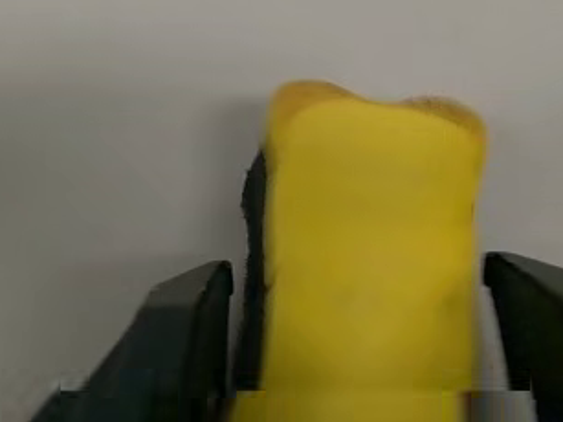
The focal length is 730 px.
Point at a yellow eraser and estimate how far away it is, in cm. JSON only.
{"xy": [358, 369], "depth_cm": 9.3}
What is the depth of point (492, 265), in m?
0.110
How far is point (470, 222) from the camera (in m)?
0.107
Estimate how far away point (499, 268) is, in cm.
10.8
